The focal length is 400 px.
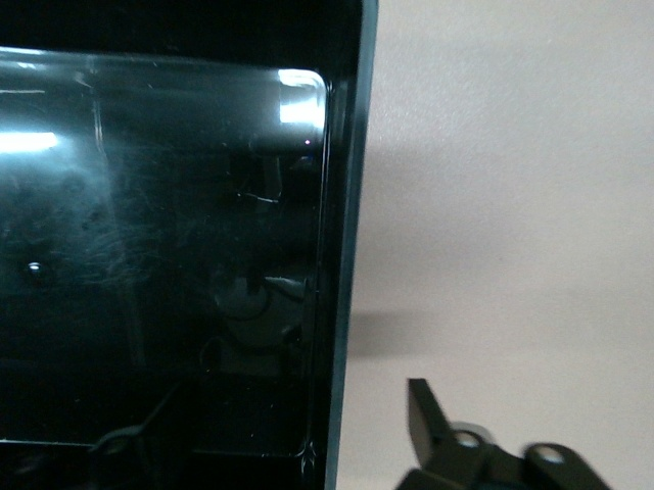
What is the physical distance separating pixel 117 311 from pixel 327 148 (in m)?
0.140

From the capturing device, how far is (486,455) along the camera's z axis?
101mm

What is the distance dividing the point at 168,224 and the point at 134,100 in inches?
2.39

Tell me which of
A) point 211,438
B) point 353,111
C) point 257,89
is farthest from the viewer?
point 211,438

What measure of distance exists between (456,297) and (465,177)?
65mm

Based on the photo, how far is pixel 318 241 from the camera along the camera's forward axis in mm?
201

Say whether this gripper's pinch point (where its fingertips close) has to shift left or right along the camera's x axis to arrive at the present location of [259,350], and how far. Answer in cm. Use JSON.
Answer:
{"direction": "left", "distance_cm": 2.8}

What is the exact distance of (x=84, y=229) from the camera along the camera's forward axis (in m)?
0.198

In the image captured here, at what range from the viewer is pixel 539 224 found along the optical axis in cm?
20.6

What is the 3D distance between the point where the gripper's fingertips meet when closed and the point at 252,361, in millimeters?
62

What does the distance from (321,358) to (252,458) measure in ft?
0.255

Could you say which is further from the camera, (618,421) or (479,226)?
(618,421)

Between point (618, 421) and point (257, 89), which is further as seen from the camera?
point (618, 421)

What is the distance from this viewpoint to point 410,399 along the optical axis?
5.60 inches

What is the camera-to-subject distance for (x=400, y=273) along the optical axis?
211 mm

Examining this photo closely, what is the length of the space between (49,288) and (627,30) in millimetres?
311

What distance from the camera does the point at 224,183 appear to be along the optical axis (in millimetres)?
198

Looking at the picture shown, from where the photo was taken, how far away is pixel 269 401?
0.222 metres

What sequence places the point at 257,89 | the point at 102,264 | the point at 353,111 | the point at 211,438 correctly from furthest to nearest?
1. the point at 211,438
2. the point at 102,264
3. the point at 257,89
4. the point at 353,111

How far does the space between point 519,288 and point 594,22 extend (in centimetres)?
13.3

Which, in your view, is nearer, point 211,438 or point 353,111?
point 353,111

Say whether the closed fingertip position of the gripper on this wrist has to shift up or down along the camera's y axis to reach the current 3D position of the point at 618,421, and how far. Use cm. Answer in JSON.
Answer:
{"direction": "down", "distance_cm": 4.5}

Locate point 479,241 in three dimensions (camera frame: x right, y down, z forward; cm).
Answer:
(7.9, -0.3, 20.7)

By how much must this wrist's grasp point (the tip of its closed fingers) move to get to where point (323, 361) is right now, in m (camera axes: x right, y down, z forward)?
(0.008, 0.001, 0.045)

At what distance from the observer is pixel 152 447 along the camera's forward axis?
0.114 meters

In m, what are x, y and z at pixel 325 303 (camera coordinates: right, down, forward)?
(-0.002, 0.025, 0.177)

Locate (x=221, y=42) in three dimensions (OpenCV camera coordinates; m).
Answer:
(-0.045, -0.085, 0.163)
